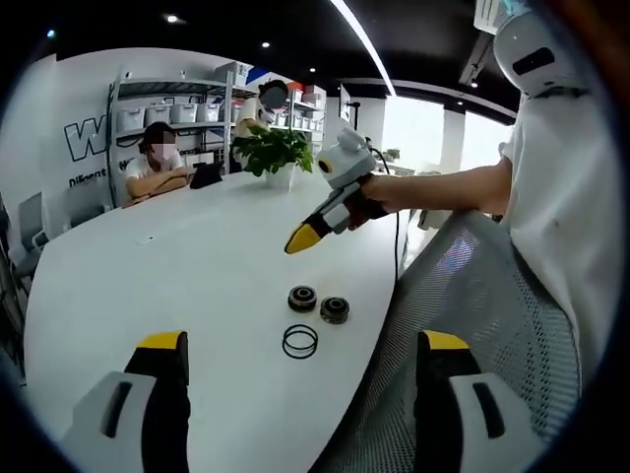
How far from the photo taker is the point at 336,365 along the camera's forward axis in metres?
0.217

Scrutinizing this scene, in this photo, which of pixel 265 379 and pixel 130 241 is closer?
pixel 265 379

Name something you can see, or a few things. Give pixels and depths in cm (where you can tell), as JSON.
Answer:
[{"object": "rings", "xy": [300, 341]}, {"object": "potted plant", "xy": [271, 152], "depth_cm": 85.8}]

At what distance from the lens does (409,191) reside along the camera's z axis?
281mm

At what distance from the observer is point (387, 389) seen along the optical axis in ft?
0.592

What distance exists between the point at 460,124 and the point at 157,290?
6.322m

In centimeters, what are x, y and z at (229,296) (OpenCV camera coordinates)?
(-13.0, 9.3, 31.4)

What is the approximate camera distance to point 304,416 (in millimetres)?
156

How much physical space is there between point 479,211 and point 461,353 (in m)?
0.294

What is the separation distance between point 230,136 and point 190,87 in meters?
0.941

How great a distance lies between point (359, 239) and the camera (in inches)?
20.46

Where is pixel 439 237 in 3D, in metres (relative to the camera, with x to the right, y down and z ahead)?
(0.227, -0.002, 0.315)

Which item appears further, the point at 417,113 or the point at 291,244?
the point at 417,113

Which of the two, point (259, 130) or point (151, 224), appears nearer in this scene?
point (151, 224)

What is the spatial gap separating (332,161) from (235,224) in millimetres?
385

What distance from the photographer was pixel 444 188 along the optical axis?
265mm

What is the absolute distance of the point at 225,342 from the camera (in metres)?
0.233

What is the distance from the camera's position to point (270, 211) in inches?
26.59
